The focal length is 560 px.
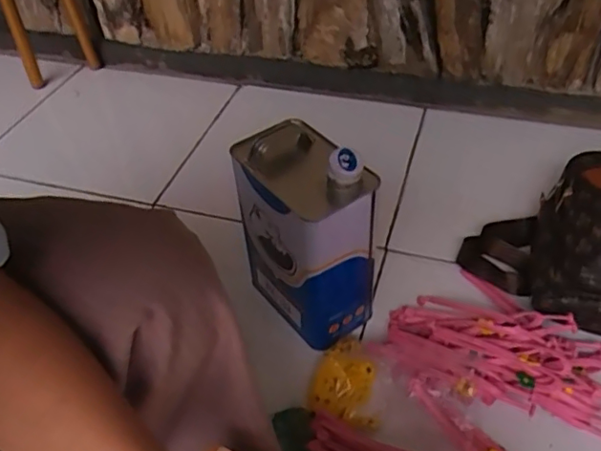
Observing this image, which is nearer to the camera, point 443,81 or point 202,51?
point 443,81

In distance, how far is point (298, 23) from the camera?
104.7cm

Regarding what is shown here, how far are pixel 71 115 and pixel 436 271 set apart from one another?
96.3 centimetres

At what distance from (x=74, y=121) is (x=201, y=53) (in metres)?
0.41

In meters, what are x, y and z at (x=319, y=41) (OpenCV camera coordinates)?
(0.036, -0.344, 1.055)

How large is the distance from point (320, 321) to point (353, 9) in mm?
585

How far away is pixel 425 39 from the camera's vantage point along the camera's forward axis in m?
1.00

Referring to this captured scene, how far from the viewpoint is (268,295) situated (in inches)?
30.27

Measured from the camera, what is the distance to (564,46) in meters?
0.92

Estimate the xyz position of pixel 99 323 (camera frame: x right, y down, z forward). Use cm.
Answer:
(-11.1, 5.4, 31.5)

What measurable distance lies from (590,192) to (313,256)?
0.38 meters

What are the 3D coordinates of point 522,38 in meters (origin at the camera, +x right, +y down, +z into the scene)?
(0.369, -0.311, 0.932)

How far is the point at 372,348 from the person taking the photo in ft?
2.27

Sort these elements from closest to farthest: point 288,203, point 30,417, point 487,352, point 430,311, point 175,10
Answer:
point 30,417, point 288,203, point 487,352, point 430,311, point 175,10

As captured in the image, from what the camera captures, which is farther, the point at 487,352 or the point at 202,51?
the point at 202,51

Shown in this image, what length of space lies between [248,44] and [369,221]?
62.7 cm

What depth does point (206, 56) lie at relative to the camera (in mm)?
1148

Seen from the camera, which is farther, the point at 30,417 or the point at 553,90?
the point at 553,90

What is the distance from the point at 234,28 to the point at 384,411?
0.78m

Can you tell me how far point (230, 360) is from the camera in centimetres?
38.5

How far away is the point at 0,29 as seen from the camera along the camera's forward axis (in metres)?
1.18

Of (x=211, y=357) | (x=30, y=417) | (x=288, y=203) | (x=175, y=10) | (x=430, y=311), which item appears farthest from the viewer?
(x=175, y=10)

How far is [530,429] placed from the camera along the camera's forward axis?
2.142ft
